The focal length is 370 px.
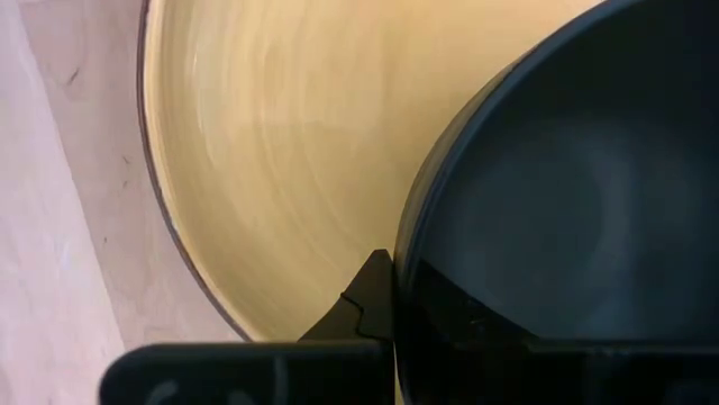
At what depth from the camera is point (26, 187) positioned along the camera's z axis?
135 mm

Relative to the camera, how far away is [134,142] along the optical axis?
138 millimetres

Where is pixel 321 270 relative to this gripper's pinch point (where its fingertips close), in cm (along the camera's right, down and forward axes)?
(-2.6, 0.6, 3.2)

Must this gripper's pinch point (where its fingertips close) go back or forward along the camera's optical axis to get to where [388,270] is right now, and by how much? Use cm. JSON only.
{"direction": "back", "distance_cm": 2.0}

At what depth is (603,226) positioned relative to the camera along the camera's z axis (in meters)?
0.133

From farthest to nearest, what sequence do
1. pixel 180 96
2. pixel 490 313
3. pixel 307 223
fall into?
1. pixel 307 223
2. pixel 180 96
3. pixel 490 313

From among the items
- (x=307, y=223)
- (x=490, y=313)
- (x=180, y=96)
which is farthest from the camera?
(x=307, y=223)

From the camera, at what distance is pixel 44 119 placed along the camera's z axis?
0.437 ft

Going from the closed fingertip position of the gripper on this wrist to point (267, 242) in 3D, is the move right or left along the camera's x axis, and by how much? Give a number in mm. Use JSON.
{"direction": "left", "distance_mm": 46}

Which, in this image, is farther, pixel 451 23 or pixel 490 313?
pixel 451 23

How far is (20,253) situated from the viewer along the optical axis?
13.8cm

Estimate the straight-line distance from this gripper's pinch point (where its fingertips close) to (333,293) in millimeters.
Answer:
43

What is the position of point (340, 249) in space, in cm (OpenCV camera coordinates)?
(-0.8, 1.7, 14.3)

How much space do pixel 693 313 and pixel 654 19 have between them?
0.108 metres

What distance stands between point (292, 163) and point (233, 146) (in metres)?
0.022

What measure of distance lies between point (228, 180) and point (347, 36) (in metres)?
0.069

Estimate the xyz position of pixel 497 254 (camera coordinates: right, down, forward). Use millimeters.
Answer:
(47, 17, 128)

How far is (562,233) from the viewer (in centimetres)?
13.1

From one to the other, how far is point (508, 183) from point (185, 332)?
140 millimetres

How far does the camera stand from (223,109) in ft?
0.416

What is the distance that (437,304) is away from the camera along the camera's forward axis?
0.234 feet

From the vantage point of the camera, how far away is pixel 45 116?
13.3 cm

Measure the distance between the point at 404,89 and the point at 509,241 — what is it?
69mm

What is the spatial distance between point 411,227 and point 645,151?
3.93 inches

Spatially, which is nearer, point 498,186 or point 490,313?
point 490,313

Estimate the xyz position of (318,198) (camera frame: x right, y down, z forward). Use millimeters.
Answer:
(-17, -3, 141)

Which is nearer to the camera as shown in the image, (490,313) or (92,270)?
(490,313)
